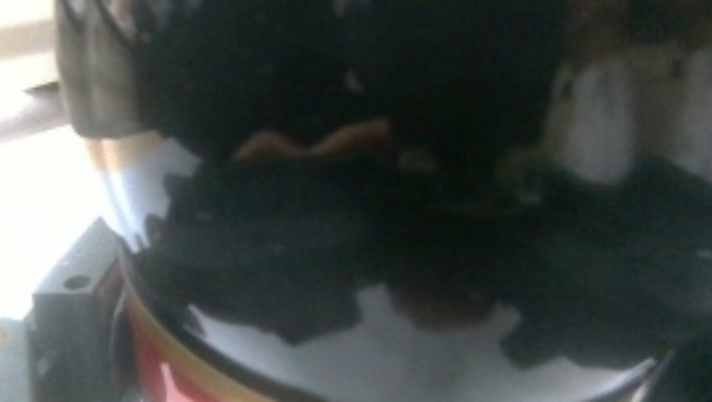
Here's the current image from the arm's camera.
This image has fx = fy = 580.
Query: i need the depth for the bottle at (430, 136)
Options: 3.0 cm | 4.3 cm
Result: 4.3 cm
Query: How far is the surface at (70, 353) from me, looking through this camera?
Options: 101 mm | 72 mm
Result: 72 mm
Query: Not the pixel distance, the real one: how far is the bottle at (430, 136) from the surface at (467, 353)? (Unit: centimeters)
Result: 2.2 cm
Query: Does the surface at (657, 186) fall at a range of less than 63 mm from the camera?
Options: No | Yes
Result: Yes
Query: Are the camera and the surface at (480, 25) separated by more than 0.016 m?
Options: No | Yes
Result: Yes
